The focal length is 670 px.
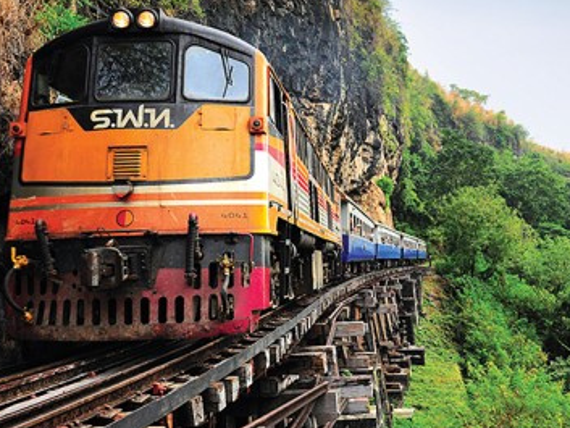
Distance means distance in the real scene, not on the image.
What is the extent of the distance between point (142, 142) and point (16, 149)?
1335mm

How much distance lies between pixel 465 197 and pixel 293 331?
92.9ft

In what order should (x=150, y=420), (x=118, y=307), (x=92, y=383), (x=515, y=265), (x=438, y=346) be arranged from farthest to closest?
(x=515, y=265)
(x=438, y=346)
(x=118, y=307)
(x=92, y=383)
(x=150, y=420)

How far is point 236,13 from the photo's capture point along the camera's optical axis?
1801 centimetres

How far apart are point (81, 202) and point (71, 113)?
89 cm

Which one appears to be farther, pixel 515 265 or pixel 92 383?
pixel 515 265

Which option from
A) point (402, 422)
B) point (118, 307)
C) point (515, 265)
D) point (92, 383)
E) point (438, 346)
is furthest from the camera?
point (515, 265)

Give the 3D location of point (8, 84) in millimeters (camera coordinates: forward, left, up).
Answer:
(8387, 3366, 1584)

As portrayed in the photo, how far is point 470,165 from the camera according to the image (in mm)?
45682

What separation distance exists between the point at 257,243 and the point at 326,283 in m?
8.66

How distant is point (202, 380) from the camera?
4.60 metres

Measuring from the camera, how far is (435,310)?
29.3m

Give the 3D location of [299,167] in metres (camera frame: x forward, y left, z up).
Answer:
(8.71, -0.19, 0.61)

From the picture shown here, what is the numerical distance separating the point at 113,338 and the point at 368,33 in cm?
2878

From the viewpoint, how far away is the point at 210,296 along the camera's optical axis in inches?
228

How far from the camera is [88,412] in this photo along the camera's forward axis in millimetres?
3908

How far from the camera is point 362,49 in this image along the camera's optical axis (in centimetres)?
3025

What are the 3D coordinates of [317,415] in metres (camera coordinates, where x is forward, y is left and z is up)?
(7.51, -0.37, -2.26)

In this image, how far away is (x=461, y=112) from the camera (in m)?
76.3

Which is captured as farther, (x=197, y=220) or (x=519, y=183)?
(x=519, y=183)

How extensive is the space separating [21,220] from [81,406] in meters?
2.77

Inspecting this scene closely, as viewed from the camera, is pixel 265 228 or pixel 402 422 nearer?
pixel 265 228

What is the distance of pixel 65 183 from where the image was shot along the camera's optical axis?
6103 millimetres
